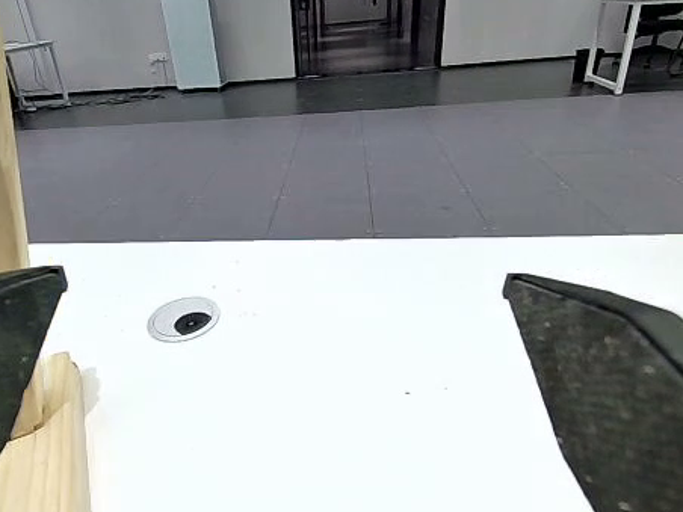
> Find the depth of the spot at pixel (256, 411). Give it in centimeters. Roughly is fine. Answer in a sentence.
Measured from the camera, the spot at pixel (256, 411) is 29 centimeters away.
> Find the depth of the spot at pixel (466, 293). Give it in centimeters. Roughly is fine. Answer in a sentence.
Measured from the camera, the spot at pixel (466, 293) is 39 centimeters away.
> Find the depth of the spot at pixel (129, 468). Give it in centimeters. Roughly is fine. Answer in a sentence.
Measured from the camera, the spot at pixel (129, 468) is 25 centimeters away.
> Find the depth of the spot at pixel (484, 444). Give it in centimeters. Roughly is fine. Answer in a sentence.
Measured from the camera, the spot at pixel (484, 444) is 27 centimeters away.
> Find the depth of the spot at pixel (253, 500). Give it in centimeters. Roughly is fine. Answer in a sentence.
Measured from the camera, the spot at pixel (253, 500) is 24 centimeters away.
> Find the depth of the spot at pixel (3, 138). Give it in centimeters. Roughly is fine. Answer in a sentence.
Measured from the camera, the spot at pixel (3, 138) is 20 centimeters away.
